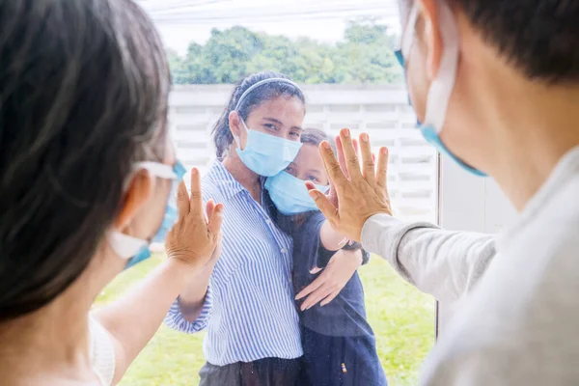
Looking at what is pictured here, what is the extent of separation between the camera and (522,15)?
542 millimetres

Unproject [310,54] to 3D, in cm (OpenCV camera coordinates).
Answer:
(5, -30, 123)

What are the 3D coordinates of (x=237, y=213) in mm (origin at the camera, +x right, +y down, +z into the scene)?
(-110, 44, 1198)

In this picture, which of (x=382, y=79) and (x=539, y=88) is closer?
(x=539, y=88)

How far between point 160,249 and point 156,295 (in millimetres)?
112

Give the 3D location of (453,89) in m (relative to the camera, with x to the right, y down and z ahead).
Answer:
(0.19, -0.12, 0.67)

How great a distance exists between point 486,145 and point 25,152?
0.52 meters

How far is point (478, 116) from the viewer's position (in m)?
0.66

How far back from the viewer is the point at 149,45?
0.68 meters

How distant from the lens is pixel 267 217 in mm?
1206

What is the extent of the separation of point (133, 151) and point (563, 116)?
0.47 m

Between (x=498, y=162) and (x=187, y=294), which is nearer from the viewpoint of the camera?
(x=498, y=162)

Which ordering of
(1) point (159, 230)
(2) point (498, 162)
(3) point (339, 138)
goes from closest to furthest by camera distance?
(2) point (498, 162)
(1) point (159, 230)
(3) point (339, 138)

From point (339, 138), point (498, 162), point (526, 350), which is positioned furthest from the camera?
point (339, 138)

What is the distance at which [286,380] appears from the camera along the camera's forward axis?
122 centimetres

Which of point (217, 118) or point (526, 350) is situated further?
point (217, 118)

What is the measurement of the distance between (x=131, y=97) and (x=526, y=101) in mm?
428

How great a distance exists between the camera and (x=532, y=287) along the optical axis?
50cm

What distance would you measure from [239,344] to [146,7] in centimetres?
75

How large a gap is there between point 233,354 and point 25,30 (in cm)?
81

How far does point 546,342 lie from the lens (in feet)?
1.60

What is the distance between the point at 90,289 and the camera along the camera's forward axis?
0.76 metres

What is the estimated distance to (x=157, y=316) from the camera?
3.35 ft
